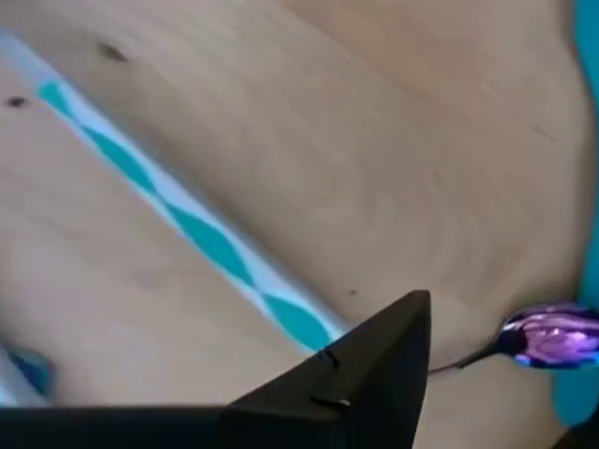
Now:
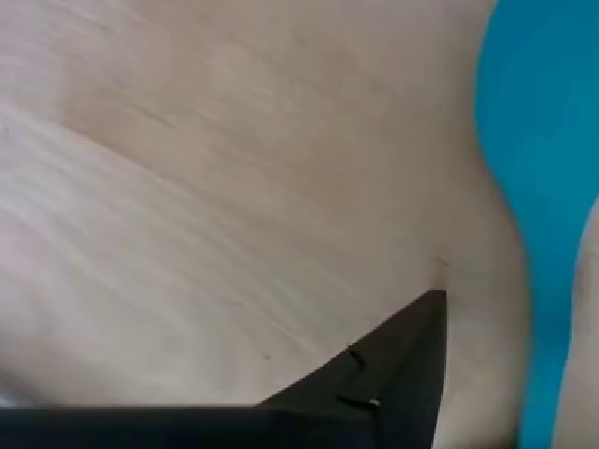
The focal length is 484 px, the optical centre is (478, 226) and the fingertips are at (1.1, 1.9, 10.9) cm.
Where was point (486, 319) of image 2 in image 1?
[563, 181]
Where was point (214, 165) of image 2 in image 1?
[382, 41]
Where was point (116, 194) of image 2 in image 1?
[316, 62]
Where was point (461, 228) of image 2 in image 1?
[552, 102]
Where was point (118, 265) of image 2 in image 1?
[310, 119]
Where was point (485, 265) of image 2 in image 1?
[567, 133]
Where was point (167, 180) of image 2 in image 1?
[351, 53]
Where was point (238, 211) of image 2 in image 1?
[395, 79]
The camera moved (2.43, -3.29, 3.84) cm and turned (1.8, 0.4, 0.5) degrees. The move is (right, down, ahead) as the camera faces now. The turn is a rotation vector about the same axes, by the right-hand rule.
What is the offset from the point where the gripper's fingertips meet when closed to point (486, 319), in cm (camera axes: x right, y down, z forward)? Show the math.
In image 1: (563, 181)
Lens distortion: small
With the camera's turn undone = (563, 181) rotated by (-1.8, -0.4, -0.5) degrees = (559, 196)
Parallax in y = 196 - 319 = -123 px
Pixels from centre = 196 - 226 = -30 px
Depth = (focal length · move down - pixels from centre · move ahead) / parallax = (484 · (-3.29) - (-30) · 3.84) / (-123) = (-1592.36 - (-115.2)) / (-123) = -1477.16 / (-123) = 12.0 cm
Right of the camera = (x - centre x) · depth / focal length = (486 - 478) · 12.0 / 484 = 0.2 cm
Down from the camera = (y - centre y) · depth / focal length = (319 - 226) · 12.0 / 484 = 2.3 cm
Offset = (right, down, depth) - fingertips = (0.2, 2.3, 12.0) - (1.1, 1.9, 10.9) = (-0.9, 0.4, 1.1) cm
If I closed now, would that point be between the fingertips? maybe
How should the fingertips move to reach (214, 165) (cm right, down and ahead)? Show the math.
In image 1: (382, 41)
Lens distortion: small
With the camera's turn undone = (382, 41) rotated by (-1.8, -0.4, -0.5) degrees = (378, 59)
Parallax in x = 378 - 214 = 164 px
Pixels from centre = 378 - 478 = -100 px
Depth = (focal length · move right - pixels from centre · move ahead) / parallax = (484 · 2.43 - (-100) · 3.84) / 164 = (1176.12 - (-384)) / 164 = 1560.12 / 164 = 9.5 cm
Right of the camera = (x - centre x) · depth / focal length = (214 - 478) · 9.5 / 484 = -5.2 cm
Down from the camera = (y - centre y) · depth / focal length = (165 - 226) · 9.5 / 484 = -1.2 cm
Offset = (right, down, depth) - fingertips = (-5.2, -1.2, 9.5) - (1.1, 1.9, 10.9) = (-6.3, -3.1, -1.4) cm
If I closed now, would that point be between the fingertips? no
